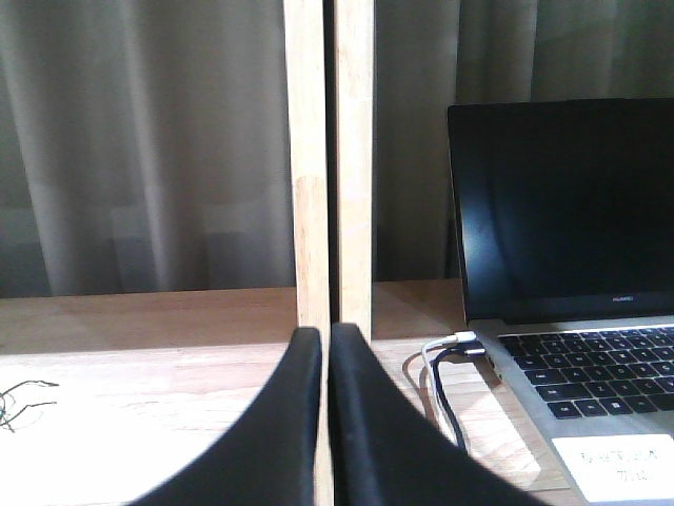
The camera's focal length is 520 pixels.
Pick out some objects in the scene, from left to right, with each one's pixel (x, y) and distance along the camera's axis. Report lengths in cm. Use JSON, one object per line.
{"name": "gray curtain", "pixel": [144, 144], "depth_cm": 61.5}
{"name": "gray curtain", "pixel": [432, 56], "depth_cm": 60.4}
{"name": "thin black wire", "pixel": [460, 441], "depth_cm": 35.2}
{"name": "white cable", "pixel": [467, 336], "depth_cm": 47.0}
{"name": "black cable", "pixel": [467, 348], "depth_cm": 45.5}
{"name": "silver laptop", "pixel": [565, 211], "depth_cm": 51.4}

